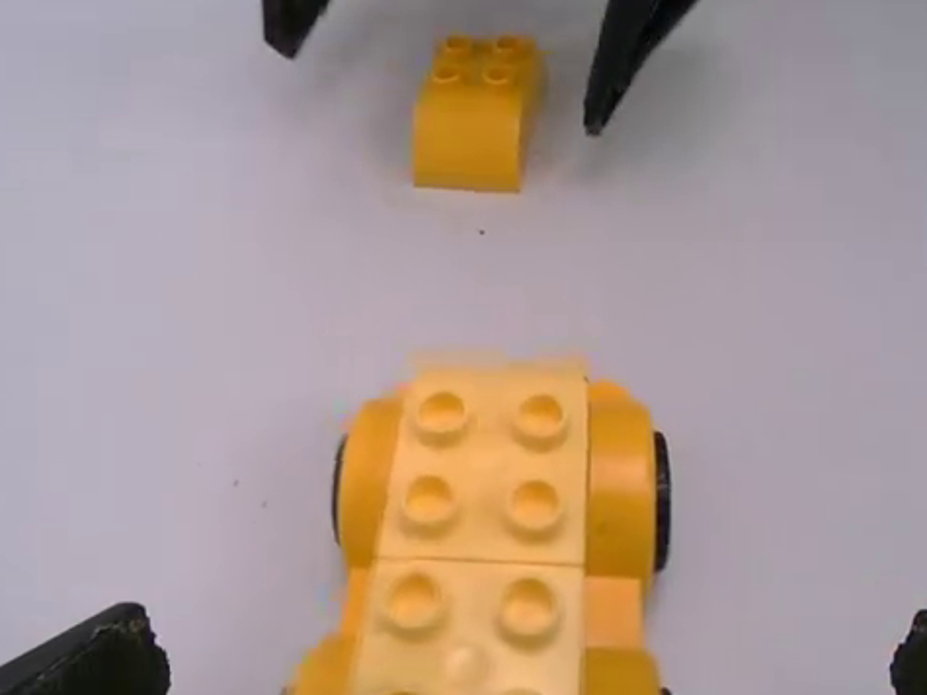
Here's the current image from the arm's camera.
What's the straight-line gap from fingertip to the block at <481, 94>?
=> approximately 16.7 centimetres
